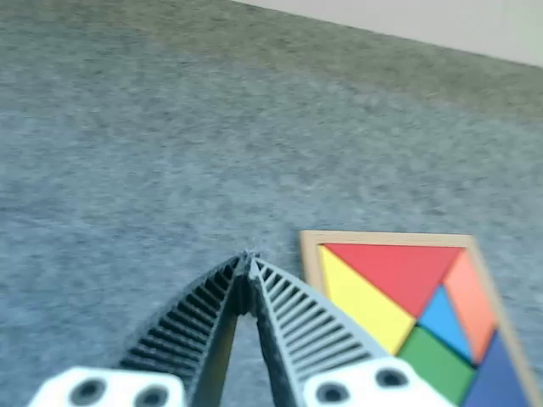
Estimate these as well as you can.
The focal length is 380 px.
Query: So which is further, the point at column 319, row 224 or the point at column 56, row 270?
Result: the point at column 319, row 224
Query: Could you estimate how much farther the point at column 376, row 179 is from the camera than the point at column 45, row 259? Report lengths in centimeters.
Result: 8.0 cm
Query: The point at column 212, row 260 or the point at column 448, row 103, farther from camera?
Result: the point at column 448, row 103
